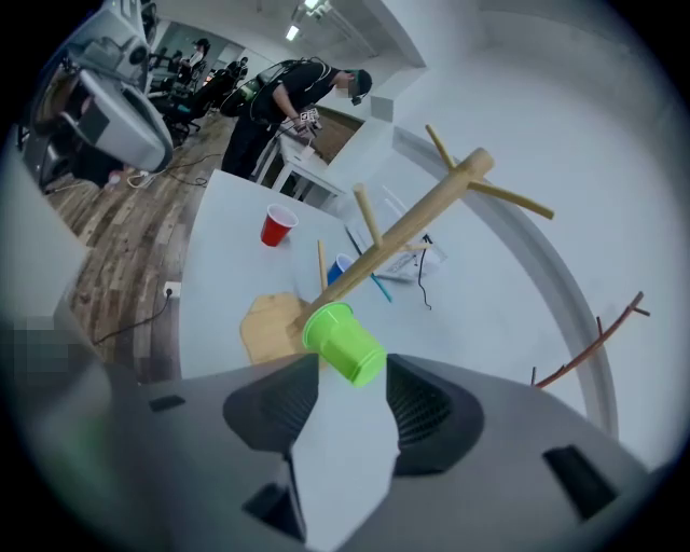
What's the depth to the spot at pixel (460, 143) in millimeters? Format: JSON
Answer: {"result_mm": 779}
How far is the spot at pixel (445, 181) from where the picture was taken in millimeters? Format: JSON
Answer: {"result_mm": 108}
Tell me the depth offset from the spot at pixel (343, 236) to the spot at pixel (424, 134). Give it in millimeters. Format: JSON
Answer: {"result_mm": 274}
